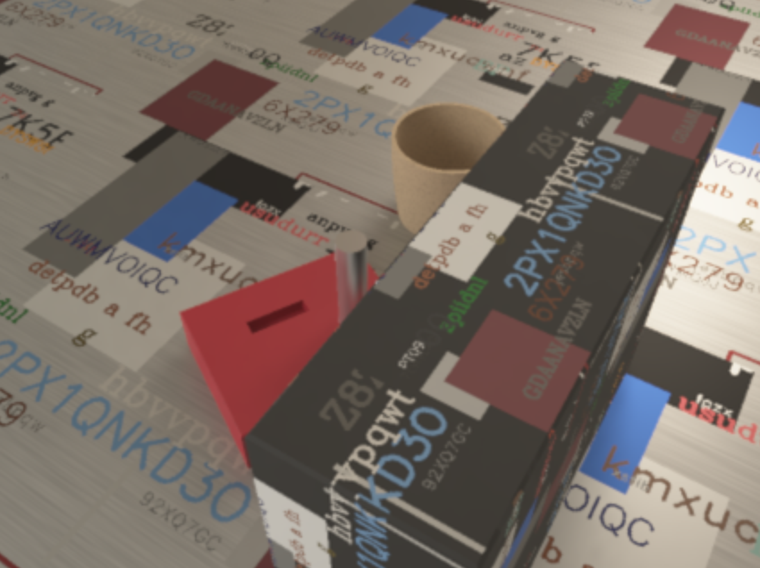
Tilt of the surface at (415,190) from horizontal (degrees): 86
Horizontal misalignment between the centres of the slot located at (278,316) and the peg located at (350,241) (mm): 27
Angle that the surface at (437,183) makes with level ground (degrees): 89
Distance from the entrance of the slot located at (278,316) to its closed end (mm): 5
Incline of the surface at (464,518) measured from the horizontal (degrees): 0
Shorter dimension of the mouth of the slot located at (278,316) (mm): 6
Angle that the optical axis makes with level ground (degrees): 47
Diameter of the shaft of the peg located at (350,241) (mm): 10
